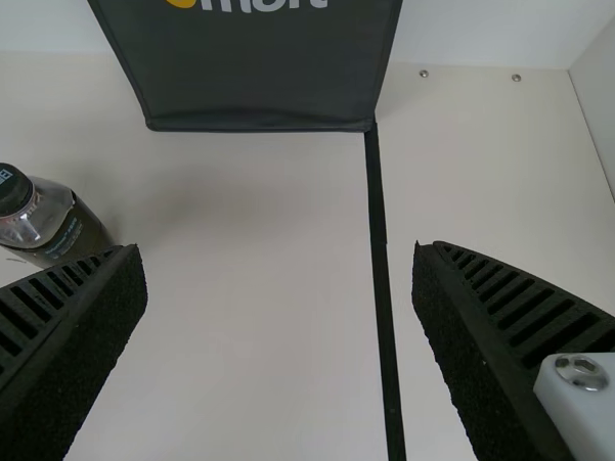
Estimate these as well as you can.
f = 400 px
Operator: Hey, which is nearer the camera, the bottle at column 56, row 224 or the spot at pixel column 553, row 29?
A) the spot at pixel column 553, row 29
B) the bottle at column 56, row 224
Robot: B
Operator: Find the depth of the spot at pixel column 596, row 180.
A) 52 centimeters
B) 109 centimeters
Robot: A
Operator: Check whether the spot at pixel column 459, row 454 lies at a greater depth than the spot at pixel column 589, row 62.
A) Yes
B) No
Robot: B
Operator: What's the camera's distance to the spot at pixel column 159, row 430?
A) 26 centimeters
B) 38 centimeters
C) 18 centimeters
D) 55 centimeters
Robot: B
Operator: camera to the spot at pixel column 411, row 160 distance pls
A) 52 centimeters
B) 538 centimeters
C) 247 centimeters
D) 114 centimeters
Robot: A
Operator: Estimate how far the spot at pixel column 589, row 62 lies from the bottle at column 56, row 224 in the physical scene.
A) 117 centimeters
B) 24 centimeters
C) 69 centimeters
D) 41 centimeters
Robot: C
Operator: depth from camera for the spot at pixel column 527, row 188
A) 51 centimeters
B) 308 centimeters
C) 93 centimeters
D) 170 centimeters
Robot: A
